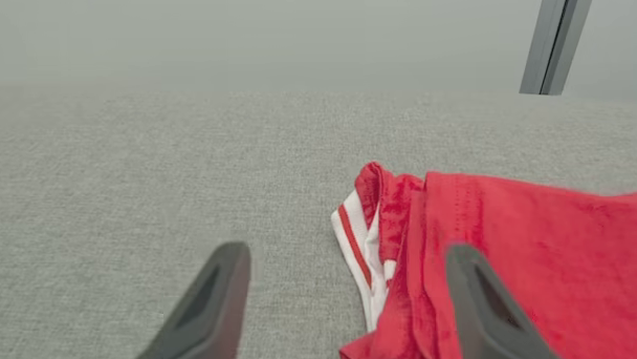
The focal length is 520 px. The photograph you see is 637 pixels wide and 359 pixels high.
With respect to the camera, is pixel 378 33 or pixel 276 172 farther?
pixel 378 33

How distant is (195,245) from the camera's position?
0.243m

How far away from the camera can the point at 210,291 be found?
0.089 m

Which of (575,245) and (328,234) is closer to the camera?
(575,245)

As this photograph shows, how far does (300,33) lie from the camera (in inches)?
27.86

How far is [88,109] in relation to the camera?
1.288ft

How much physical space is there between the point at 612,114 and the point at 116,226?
0.333 m

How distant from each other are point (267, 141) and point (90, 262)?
13.6 centimetres

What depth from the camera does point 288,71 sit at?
29.11 inches

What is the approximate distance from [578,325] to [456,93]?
0.283 m

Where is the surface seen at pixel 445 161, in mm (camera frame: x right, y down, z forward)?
(77, -11, 306)

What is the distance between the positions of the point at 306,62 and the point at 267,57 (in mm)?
53

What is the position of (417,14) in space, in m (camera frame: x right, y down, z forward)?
(0.131, -0.215, 0.681)

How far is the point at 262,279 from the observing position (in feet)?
0.729

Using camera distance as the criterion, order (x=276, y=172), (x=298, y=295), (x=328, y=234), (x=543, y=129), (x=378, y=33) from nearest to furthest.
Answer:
1. (x=298, y=295)
2. (x=328, y=234)
3. (x=276, y=172)
4. (x=543, y=129)
5. (x=378, y=33)

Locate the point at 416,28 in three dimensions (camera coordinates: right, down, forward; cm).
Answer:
(13.1, -19.9, 68.9)

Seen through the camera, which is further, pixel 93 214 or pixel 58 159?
pixel 58 159

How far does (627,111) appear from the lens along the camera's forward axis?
364 millimetres

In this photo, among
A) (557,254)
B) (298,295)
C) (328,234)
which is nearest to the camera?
(557,254)

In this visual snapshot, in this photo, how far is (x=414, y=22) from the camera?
687 millimetres

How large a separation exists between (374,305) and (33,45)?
2.405 ft

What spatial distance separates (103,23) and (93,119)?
40.8 cm

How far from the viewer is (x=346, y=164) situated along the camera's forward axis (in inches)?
12.06
